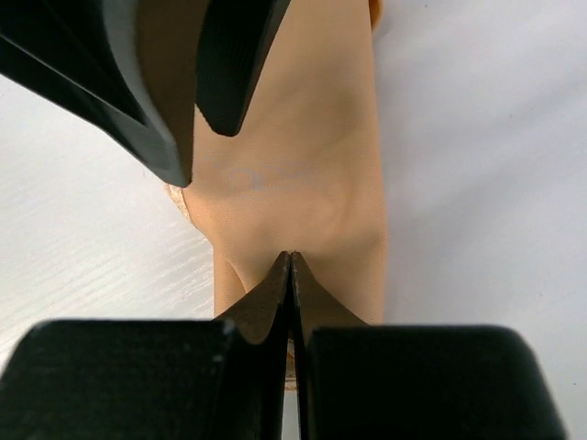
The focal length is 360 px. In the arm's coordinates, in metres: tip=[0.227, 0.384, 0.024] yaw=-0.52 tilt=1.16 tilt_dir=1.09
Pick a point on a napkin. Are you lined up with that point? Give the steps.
Napkin: pixel (293, 183)
Spot straight below the gripper: (289, 268)
Gap right in the image ≈ 0.003 m
Gap up in the image ≈ 0.037 m
Image right, in the arm's axes = (cos(yaw), sin(yaw)) = (cos(-0.52), sin(-0.52)) = (0.868, -0.497)
Image up, in the arm's axes = (-sin(yaw), cos(yaw)) = (0.497, 0.868)
Move = gap right · image right + gap up · image up = 0.003 · (0.868, -0.497) + 0.037 · (0.497, 0.868) = (0.021, 0.031) m
Target = tip + move = (0.227, 0.384) + (0.021, 0.031) = (0.248, 0.415) m
Length of the move = √(0.021² + 0.031²) = 0.037 m
Lined up (within 0.02 m)? 0.037 ≥ 0.02, so no
